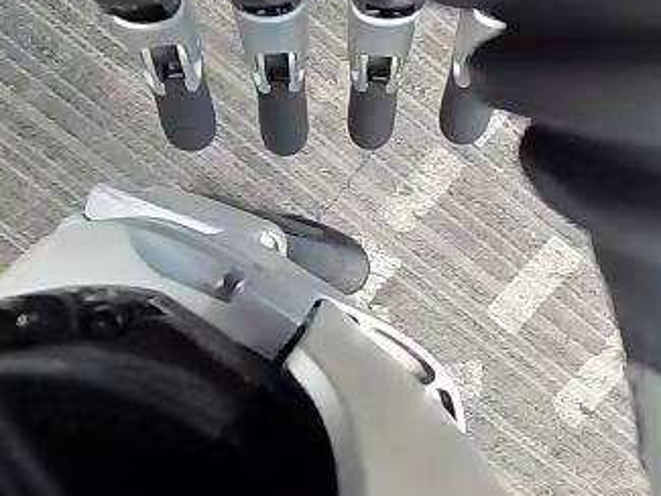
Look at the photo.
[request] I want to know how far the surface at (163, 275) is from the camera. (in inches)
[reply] Close to 4.3in.
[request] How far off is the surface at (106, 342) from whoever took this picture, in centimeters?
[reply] 6.4cm from the camera.
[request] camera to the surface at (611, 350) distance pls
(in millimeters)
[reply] Depth: 636mm.
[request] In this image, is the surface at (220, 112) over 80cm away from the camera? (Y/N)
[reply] N.
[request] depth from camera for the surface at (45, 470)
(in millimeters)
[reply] About 55mm from the camera.
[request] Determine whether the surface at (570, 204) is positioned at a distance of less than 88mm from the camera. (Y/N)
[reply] Y.
